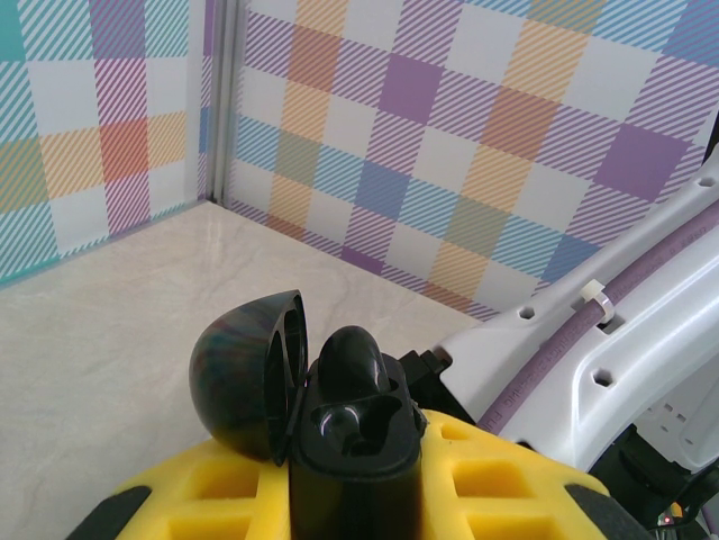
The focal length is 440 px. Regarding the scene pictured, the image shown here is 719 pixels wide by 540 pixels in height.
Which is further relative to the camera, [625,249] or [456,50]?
[456,50]

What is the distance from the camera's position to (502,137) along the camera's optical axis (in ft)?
2.21

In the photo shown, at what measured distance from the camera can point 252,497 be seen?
6.3cm

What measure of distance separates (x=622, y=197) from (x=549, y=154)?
4.79 inches

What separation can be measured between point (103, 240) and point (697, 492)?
81.4 centimetres

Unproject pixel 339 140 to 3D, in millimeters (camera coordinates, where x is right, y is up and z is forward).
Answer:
(-24, 234, 784)

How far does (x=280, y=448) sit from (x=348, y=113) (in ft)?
2.46

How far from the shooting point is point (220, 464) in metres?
0.07

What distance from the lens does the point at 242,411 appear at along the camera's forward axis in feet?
0.20

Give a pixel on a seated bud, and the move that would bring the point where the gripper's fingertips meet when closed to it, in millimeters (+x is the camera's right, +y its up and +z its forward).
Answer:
(351, 354), offset (-1, 19, -6)

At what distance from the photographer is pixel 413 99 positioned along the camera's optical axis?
27.71 inches

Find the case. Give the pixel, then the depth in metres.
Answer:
[354, 461], 0.065 metres

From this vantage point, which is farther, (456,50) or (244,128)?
(244,128)

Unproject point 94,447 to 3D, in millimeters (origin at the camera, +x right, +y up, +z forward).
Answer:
(-241, -164, 407)

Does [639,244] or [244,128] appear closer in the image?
[639,244]

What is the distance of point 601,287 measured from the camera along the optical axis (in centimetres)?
16.0

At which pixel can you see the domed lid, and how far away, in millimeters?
(242, 377), 63 millimeters

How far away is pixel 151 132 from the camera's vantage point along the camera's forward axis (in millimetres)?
715

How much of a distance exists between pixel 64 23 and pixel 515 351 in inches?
25.37

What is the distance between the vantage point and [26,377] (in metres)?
0.45
